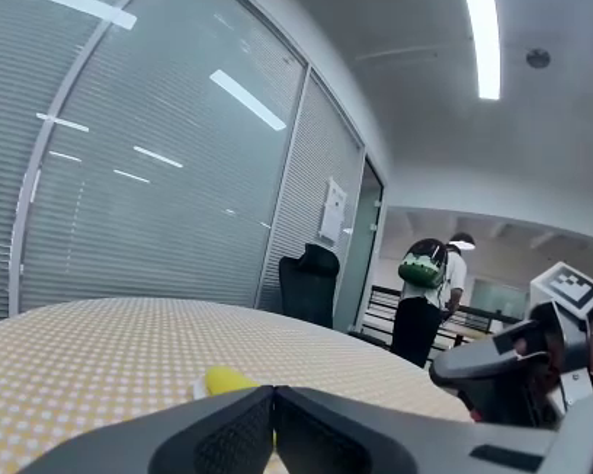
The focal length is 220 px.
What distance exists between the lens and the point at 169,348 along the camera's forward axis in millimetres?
318

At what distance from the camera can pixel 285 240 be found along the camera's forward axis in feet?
4.121

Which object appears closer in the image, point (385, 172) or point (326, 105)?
point (326, 105)

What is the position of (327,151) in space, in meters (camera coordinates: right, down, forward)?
(0.223, -0.598, 1.552)

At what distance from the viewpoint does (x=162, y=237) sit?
71.5 cm

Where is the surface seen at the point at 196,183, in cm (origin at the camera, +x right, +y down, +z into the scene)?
(-38.5, -22.2, 82.0)

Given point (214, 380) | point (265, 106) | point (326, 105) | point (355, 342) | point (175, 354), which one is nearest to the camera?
point (214, 380)

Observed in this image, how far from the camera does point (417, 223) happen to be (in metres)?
2.670

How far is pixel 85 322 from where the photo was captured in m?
0.287

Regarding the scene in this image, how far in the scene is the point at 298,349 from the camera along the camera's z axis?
0.477 metres

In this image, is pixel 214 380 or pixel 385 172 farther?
pixel 385 172

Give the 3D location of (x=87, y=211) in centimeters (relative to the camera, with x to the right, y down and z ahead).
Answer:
(-63.4, -11.2, 51.3)

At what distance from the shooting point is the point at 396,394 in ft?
1.136

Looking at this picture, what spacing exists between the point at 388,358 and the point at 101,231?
0.968 meters

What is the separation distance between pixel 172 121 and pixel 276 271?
873 millimetres

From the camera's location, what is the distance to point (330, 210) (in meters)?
1.617

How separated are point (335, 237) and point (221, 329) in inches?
52.48

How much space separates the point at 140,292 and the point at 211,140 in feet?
2.194

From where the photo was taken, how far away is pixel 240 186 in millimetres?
989

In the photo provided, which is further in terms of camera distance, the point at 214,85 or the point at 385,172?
the point at 385,172

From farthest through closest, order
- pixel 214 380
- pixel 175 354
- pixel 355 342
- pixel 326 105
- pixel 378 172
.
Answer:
pixel 378 172, pixel 326 105, pixel 355 342, pixel 175 354, pixel 214 380

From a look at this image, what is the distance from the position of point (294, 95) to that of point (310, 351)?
4.453ft

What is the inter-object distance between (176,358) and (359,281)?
7.897 feet
